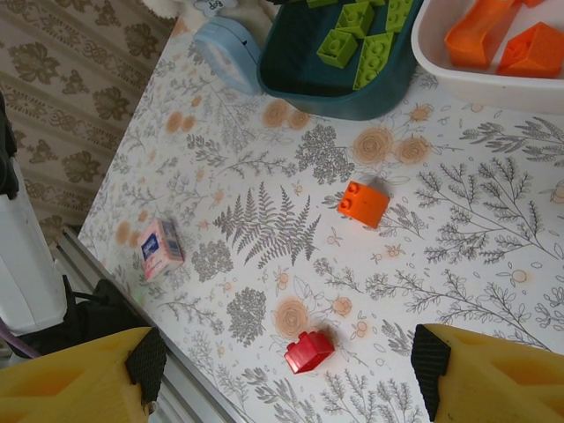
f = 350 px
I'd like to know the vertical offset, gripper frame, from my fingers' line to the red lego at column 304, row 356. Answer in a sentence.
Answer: Looking through the wrist camera, the vertical separation between the gripper's forward line and the red lego at column 304, row 356 is 6.6 in down.
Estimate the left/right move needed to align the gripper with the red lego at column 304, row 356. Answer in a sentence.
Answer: The left-right offset of the red lego at column 304, row 356 with respect to the end effector is 0.7 in to the right.
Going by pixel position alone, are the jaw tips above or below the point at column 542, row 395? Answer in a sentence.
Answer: The jaw tips appear above the point at column 542, row 395 in the photo.
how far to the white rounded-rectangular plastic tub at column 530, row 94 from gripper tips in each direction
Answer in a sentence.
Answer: Reaching the white rounded-rectangular plastic tub at column 530, row 94 means the fingers travel 6.7 in to the right, 1.8 in up and 7.0 in forward.
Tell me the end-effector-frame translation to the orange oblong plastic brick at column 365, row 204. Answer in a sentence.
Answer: The fingertips will meet the orange oblong plastic brick at column 365, row 204 after a gripper-frame move of 2.9 in to the right, 2.1 in down and 8.4 in forward.
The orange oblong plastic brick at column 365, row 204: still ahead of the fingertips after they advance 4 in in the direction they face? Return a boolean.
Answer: true
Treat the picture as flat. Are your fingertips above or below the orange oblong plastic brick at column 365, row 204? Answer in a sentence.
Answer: In the picture, the fingertips are below the orange oblong plastic brick at column 365, row 204.
